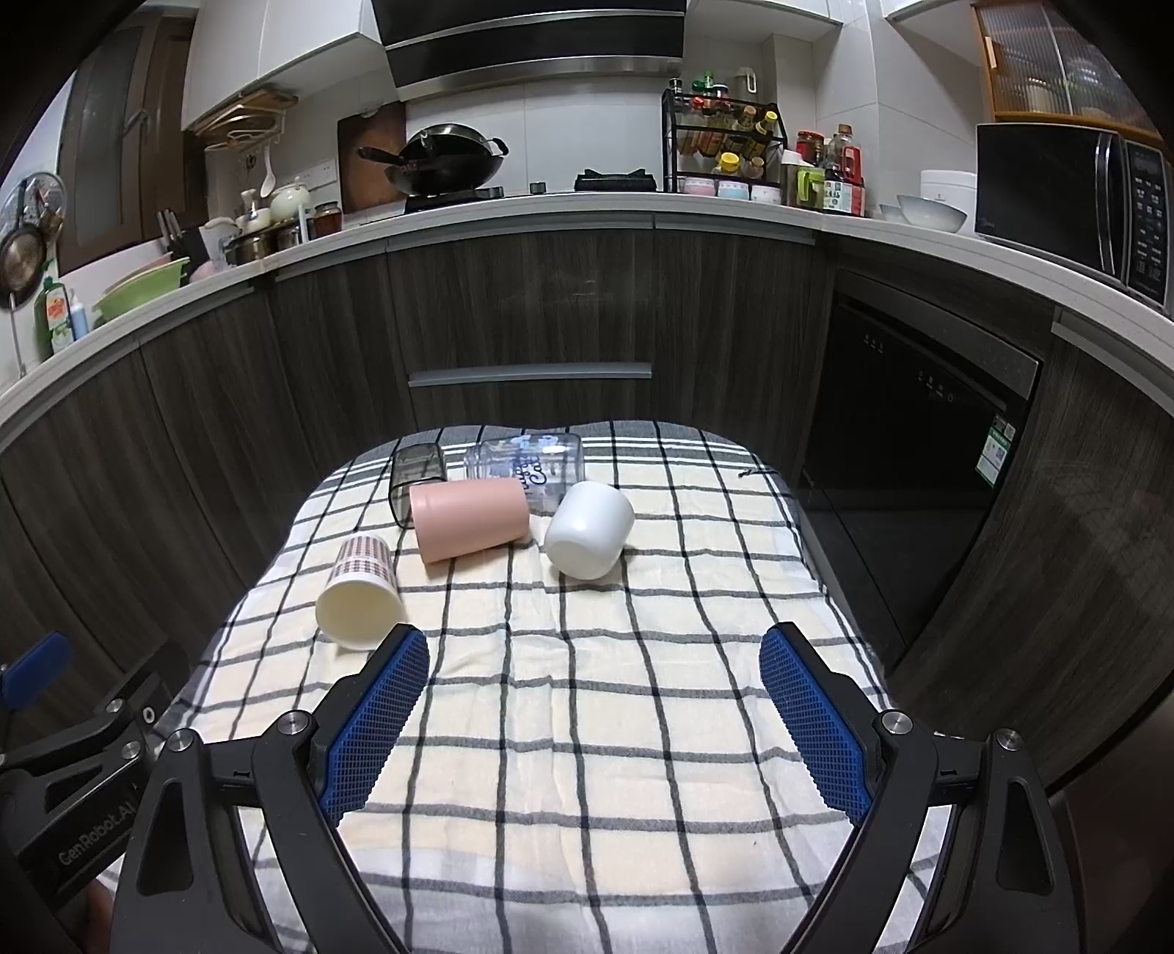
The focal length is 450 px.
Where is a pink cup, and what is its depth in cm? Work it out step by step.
Pixel: (458, 518)
Endpoints: (414, 525), (526, 503)
Size in the image = √((526 − 414)² + (525 − 503)²) = 114 px
Physical size ≈ 10.2 cm
Depth = focal length × physical size ÷ size in the image = 450 × 10.2 ÷ 114 = 40.3 cm
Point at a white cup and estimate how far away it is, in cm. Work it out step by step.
Pixel: (593, 521)
Endpoints: (568, 575), (609, 485)
Size in the image = √((609 − 568)² + (575 − 485)²) = 99 px
Physical size ≈ 8.3 cm
Depth = focal length × physical size ÷ size in the image = 450 × 8.3 ÷ 99 = 37.7 cm
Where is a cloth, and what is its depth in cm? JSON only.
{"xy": [593, 776], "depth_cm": 24.5}
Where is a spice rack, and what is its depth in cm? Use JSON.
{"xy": [670, 124], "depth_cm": 91.3}
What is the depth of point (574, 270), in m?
0.853
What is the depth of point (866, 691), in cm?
27.5
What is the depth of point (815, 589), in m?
0.364
